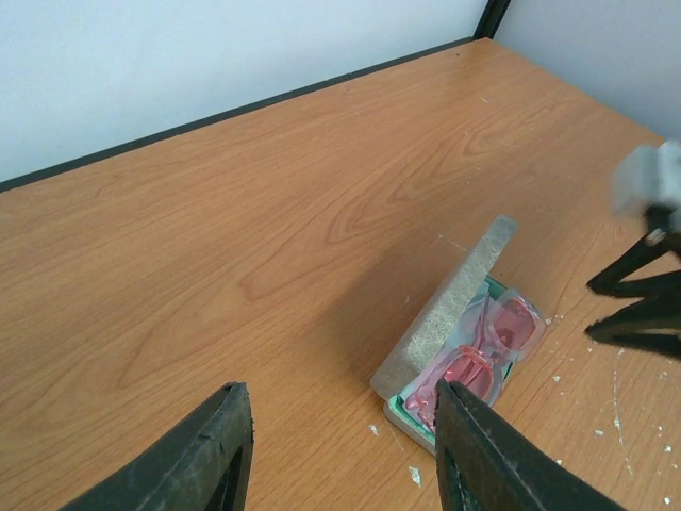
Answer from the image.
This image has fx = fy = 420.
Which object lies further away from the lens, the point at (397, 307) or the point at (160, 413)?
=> The point at (397, 307).
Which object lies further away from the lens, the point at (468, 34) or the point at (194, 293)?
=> The point at (468, 34).
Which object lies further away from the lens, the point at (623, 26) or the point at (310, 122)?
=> The point at (623, 26).
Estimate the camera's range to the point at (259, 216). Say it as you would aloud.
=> Thirty-eight centimetres.
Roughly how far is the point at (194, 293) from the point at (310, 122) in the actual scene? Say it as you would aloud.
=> Twenty-six centimetres.
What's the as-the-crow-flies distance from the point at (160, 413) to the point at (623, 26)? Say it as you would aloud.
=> Eighty-three centimetres.
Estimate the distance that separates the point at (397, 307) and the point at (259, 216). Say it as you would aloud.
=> Fifteen centimetres.
